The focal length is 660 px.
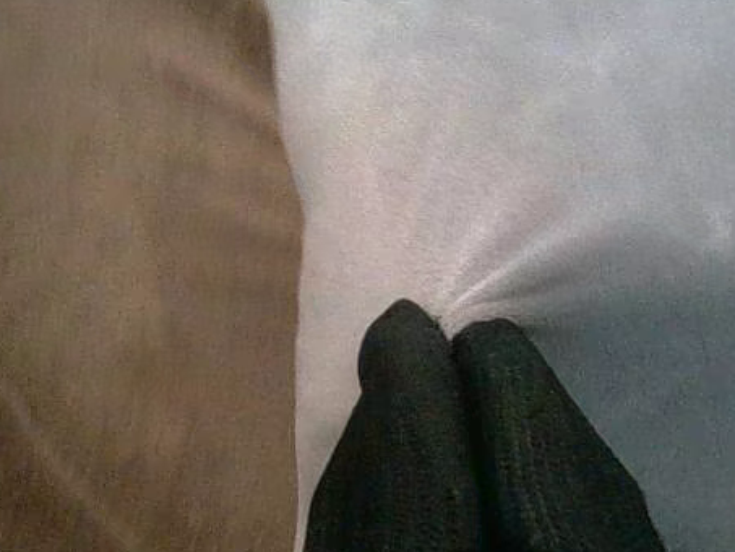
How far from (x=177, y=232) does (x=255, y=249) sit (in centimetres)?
4.5

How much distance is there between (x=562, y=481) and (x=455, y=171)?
0.201ft

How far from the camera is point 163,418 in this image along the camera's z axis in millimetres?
267

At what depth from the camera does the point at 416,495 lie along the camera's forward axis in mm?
61

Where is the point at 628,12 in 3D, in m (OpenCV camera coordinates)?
(0.048, -0.049, 0.121)

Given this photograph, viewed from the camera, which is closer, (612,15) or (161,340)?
(612,15)

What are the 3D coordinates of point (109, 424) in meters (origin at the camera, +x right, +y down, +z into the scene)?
(-0.098, 0.057, 0.255)

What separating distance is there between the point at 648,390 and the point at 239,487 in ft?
0.69

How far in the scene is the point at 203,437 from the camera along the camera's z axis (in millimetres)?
273

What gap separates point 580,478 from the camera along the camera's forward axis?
0.204 feet

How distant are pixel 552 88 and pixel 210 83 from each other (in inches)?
10.75

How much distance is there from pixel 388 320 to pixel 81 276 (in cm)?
22.3

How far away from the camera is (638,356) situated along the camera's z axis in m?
0.10

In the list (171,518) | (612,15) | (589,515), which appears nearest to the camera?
(589,515)

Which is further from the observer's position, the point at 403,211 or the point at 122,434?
the point at 122,434

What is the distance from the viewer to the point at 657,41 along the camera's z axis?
118 mm

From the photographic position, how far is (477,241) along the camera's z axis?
0.336ft

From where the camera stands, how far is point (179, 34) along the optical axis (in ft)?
1.14

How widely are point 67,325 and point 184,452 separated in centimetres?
6.8

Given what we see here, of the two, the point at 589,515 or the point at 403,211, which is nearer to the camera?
the point at 589,515

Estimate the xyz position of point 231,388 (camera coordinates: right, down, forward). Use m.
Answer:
(-0.060, 0.050, 0.294)

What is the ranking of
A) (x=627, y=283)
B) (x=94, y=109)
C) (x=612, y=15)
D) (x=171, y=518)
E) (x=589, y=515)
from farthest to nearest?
(x=94, y=109) → (x=171, y=518) → (x=612, y=15) → (x=627, y=283) → (x=589, y=515)

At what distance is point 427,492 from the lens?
61mm
